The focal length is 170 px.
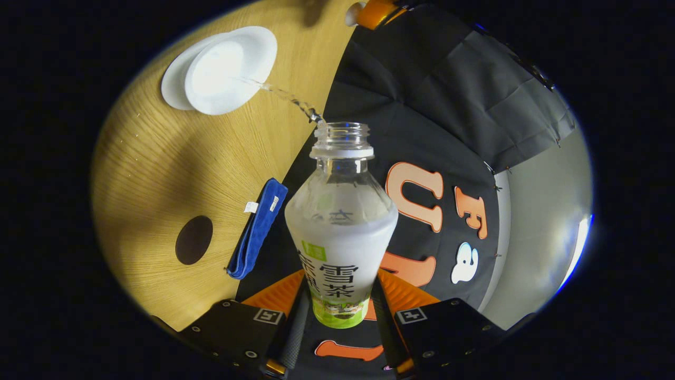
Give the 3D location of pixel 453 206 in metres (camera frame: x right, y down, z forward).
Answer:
(0.575, 0.070, 0.699)

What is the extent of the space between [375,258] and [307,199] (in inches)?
1.92

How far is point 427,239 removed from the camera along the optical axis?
1.993 ft

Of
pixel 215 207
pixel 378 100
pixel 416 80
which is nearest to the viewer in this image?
pixel 215 207

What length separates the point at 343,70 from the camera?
0.537 metres

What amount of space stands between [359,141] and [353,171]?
0.017m

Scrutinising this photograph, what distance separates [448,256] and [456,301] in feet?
2.417

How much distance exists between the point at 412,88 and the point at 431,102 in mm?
127

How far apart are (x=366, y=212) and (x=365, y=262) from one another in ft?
0.099

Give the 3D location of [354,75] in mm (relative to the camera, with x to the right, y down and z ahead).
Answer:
(68, -577, 548)

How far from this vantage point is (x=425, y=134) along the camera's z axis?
2.356ft

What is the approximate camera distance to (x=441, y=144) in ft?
2.417

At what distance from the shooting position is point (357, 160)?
75 mm

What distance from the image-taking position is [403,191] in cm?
66.2

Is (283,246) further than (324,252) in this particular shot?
Yes

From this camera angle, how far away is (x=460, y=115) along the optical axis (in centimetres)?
59.9

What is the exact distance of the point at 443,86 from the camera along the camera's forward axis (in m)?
0.500

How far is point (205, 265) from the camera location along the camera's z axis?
0.237 metres

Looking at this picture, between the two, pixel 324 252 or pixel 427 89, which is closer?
pixel 324 252

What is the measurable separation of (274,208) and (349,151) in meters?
0.483

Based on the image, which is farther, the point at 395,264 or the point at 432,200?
the point at 432,200

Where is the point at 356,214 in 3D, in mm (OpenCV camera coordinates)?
(7, 9, 70)

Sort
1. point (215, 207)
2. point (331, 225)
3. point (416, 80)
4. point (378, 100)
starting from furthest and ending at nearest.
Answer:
point (378, 100)
point (416, 80)
point (215, 207)
point (331, 225)
